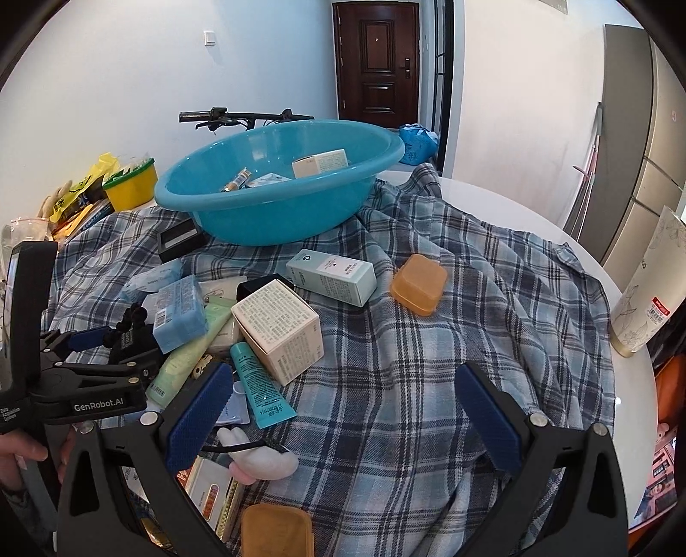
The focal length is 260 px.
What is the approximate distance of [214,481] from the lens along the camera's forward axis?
4.38 inches

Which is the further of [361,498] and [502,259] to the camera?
[502,259]

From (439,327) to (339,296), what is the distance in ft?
0.285

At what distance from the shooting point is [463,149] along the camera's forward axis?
4.006ft

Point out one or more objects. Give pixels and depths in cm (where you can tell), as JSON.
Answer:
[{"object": "beige box", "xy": [279, 330], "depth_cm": 15.8}, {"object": "tall white cup", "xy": [643, 291]}, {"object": "orange case", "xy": [418, 283], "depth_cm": 19.9}, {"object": "teal tube", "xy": [262, 390], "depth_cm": 16.8}, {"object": "mint box", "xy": [330, 277], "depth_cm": 21.3}]

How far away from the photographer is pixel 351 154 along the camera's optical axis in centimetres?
39.2

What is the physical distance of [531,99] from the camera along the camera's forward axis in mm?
859

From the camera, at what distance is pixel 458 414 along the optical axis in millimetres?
143

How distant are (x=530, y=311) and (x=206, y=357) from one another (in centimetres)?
30.2

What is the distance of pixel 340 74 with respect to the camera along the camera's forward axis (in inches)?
115.14

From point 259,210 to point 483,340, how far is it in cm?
22.8

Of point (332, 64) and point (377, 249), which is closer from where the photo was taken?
point (377, 249)

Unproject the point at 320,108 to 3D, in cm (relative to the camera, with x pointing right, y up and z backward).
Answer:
(-24.3, 209.4, -259.3)

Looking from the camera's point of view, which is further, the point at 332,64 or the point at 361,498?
the point at 332,64

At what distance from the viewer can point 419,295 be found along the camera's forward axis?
0.194 metres

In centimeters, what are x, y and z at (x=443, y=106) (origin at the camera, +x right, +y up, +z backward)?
(90.2, 159.9, -181.6)

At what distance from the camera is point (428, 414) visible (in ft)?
0.478

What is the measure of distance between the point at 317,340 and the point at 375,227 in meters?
0.161
